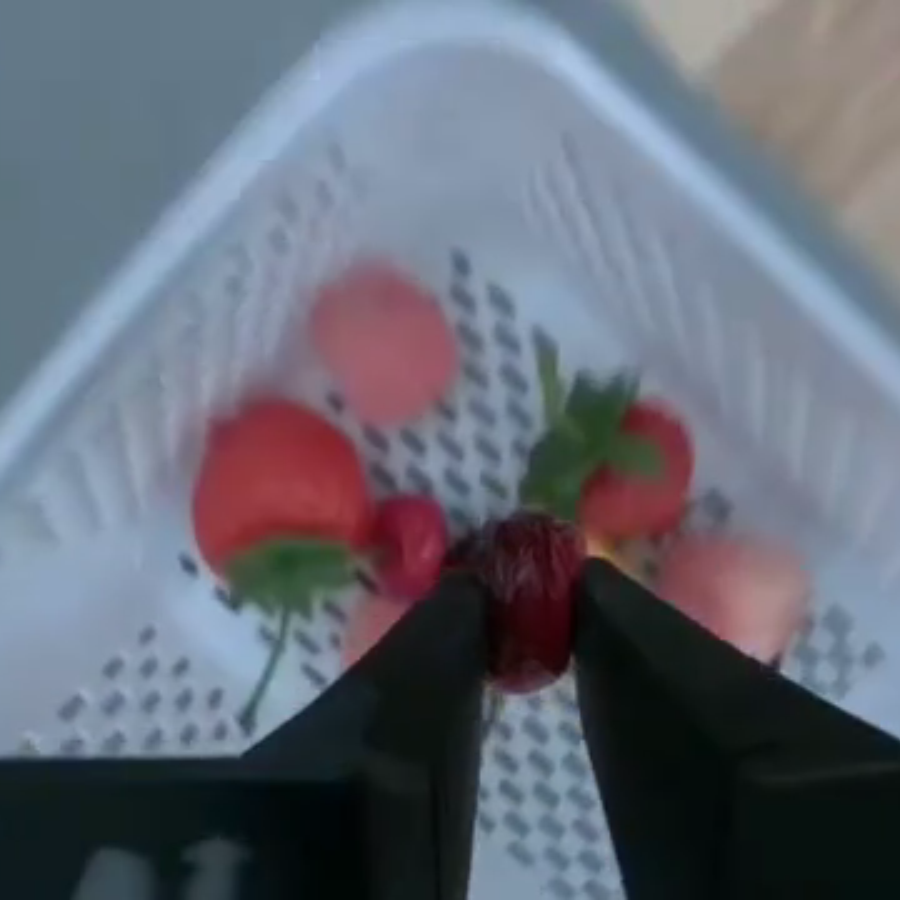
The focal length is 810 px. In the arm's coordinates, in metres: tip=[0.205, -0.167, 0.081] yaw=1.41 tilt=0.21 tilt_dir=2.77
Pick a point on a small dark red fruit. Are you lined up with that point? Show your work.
Small dark red fruit: at (521, 588)
Spot straight below the gripper: (523, 598)
Offset right in the picture ~ -0.002 m
Offset up in the picture ~ 0.004 m
Picture right, in the arm's axes = (cos(yaw), sin(yaw)) = (cos(1.41), sin(1.41)) = (0.160, 0.987)
Picture up, in the arm's axes = (-sin(yaw), cos(yaw)) = (-0.987, 0.160)
Move = offset right * picture right + offset up * picture up = -0.002 * (0.160, 0.987) + 0.004 * (-0.987, 0.160) = (-0.004, -0.001) m
Target = tip + move = (0.205, -0.167) + (-0.004, -0.001) = (0.201, -0.168) m
Length of the move = sqrt((-0.004)**2 + (-0.001)**2) = 0.004 m
Lined up (within 0.02 m)? 0.004 < 0.02, so yes
